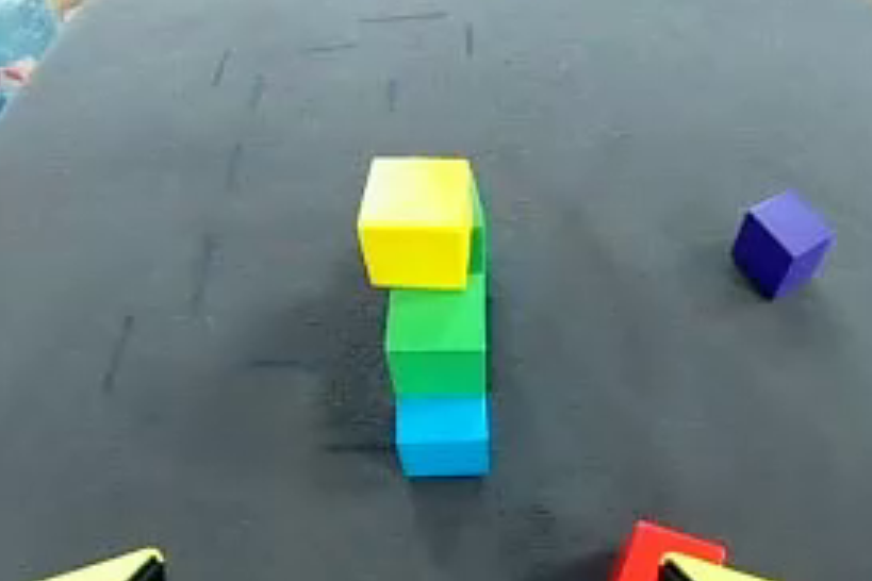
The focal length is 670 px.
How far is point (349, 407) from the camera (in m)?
0.26
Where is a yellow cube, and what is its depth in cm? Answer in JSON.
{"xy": [416, 215], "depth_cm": 19.2}
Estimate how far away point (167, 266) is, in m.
0.31
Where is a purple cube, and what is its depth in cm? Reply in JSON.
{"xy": [784, 241], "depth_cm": 24.7}
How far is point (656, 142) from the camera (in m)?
0.33
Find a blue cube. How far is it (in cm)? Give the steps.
Pixel: (445, 432)
Endpoints: (397, 437), (487, 437)
Size in pixels = 487 - 397 = 90 px
True size: about 2.9 cm
Depth = focal length * true size / size in pixels = 670 * 2.9 / 90 = 21.6 cm
